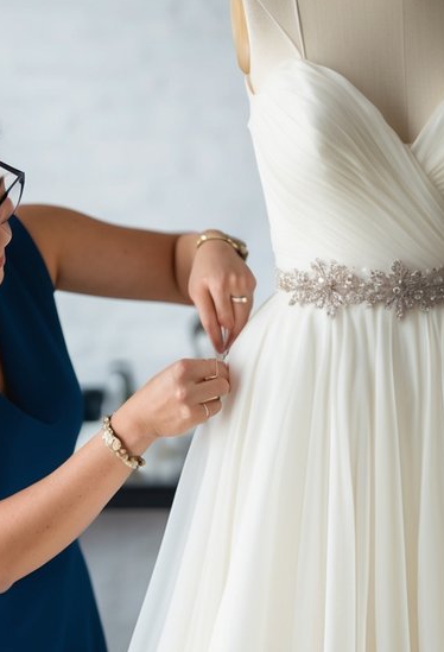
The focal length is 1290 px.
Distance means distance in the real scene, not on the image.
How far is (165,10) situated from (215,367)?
269 centimetres

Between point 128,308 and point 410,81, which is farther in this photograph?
point 128,308

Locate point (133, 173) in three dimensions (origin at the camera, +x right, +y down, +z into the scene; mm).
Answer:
(-273, -466, 4000)

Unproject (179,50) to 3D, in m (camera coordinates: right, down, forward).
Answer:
(-0.13, -0.84, 3.98)

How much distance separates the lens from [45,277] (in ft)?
7.02

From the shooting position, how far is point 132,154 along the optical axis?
400cm

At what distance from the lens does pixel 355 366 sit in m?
1.41

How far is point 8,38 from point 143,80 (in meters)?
0.42

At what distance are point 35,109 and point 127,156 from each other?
31cm

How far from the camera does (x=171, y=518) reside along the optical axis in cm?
152

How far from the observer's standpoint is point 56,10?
395 centimetres

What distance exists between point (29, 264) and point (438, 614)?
1.05 meters

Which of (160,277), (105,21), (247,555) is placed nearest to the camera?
(247,555)

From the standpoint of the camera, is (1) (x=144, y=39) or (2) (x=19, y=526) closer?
(2) (x=19, y=526)

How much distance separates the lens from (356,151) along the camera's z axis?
1436mm

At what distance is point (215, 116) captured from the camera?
3992mm

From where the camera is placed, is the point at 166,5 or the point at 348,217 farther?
the point at 166,5

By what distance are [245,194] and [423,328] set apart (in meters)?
2.63

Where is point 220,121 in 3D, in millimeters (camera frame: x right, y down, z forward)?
(-6, -623, 3993)

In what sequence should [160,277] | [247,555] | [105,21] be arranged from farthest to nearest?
1. [105,21]
2. [160,277]
3. [247,555]

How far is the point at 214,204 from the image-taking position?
4.01 metres

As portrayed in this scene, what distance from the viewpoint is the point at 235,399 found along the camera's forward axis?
1488 millimetres

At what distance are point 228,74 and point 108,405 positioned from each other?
1075 millimetres
